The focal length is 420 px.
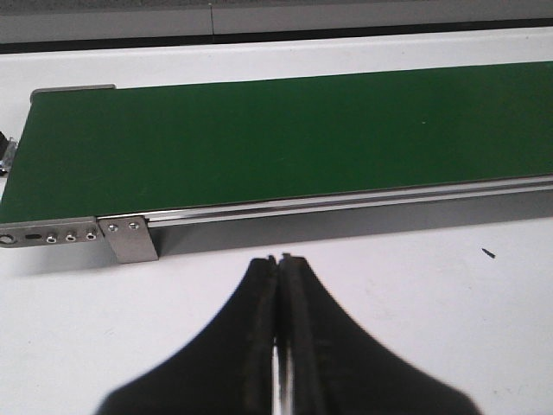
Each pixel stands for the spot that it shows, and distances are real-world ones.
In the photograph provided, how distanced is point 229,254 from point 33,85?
1.112 feet

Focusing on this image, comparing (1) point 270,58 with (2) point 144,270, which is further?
(1) point 270,58

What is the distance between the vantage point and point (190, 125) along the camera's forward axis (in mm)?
385

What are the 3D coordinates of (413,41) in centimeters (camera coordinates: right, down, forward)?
(19.0, -20.6, 59.6)

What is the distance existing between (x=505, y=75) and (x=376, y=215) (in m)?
0.199

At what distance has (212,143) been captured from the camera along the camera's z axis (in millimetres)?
372

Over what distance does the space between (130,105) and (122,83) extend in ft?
0.476

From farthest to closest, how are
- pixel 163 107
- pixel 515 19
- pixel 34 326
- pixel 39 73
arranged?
pixel 515 19, pixel 39 73, pixel 163 107, pixel 34 326

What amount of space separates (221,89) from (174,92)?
0.045m

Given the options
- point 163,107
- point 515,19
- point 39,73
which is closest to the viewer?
point 163,107

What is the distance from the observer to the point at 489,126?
392mm

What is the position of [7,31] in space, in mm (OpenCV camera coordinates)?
(-341, -198, 539)

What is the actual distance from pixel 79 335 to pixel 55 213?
0.098 metres

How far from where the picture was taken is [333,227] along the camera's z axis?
40.4 centimetres

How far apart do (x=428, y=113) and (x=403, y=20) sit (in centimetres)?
25.8

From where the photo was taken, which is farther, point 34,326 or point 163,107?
point 163,107

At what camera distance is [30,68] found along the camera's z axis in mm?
534

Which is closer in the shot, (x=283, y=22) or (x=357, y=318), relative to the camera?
(x=357, y=318)

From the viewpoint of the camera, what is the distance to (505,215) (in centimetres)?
41.9

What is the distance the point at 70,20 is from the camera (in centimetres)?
53.7

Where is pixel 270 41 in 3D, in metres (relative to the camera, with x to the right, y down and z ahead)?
(-0.009, -0.202, 0.586)

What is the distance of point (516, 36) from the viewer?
24.03 inches

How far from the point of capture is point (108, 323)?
34.3 cm
